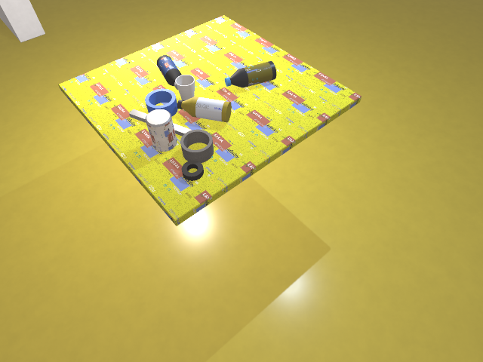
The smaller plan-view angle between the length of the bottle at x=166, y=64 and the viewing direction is 26°.
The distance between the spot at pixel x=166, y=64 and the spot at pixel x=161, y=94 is 14.0 cm.
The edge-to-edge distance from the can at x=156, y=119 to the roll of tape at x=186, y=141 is 2.7 cm.
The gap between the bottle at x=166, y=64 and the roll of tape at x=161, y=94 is 3.9 cm.
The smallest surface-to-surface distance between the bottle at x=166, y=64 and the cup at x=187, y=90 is 2.1 cm.
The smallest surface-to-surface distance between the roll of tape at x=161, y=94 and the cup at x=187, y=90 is 1.7 cm.
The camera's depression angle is 52°.
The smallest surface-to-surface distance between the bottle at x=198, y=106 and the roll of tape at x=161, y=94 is 1.2 cm.
